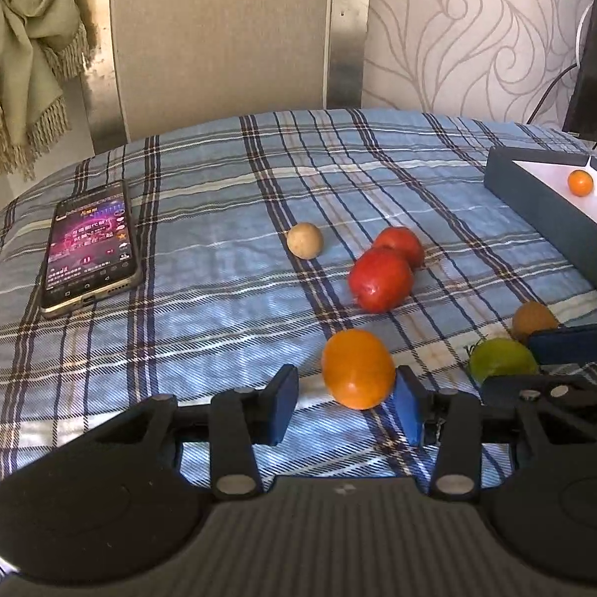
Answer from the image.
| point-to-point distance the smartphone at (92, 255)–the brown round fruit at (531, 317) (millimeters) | 283 |
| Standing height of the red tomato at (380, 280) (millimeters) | 28 |
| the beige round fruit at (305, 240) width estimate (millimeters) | 22 |
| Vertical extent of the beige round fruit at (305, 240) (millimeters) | 17 |
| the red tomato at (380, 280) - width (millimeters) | 32 |
